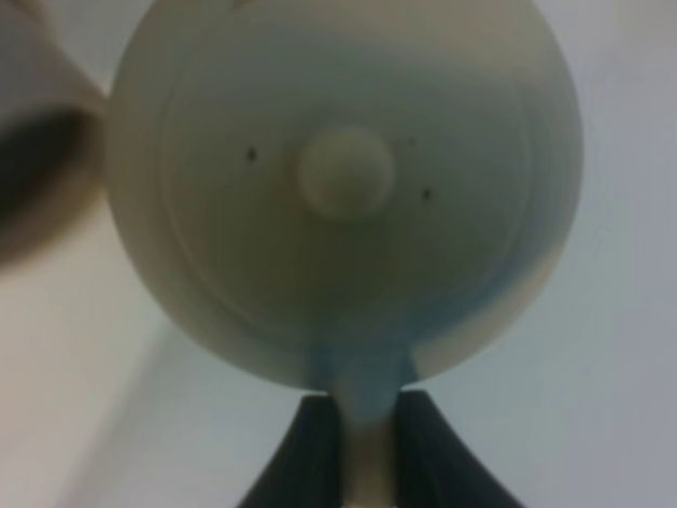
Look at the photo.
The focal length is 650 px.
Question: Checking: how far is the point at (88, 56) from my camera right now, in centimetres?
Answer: 19.6cm.

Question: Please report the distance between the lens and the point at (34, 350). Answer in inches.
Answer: Approximately 12.0in.

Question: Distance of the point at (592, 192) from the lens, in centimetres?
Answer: Roughly 31.3cm from the viewpoint.

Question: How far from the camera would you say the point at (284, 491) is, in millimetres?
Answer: 84mm.

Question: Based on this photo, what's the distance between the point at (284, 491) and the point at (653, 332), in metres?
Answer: Roughly 0.287m in a straight line.

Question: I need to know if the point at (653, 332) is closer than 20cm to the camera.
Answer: No.

